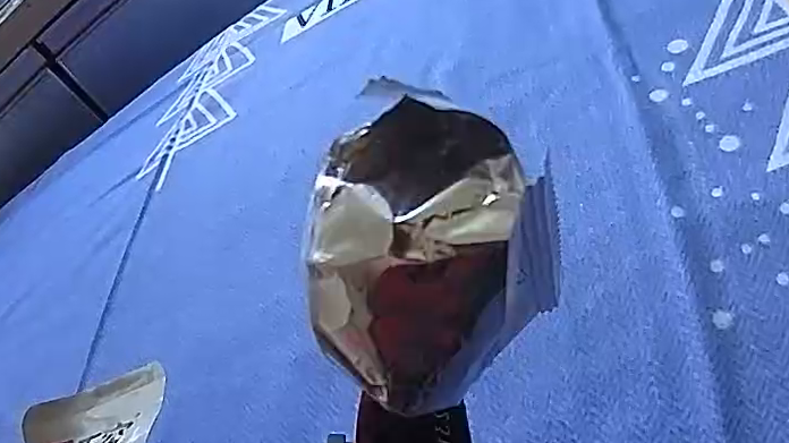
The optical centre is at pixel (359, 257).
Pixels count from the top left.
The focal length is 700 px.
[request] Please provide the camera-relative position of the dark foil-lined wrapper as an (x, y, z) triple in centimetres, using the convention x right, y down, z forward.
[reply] (0.9, -0.5, 8.2)
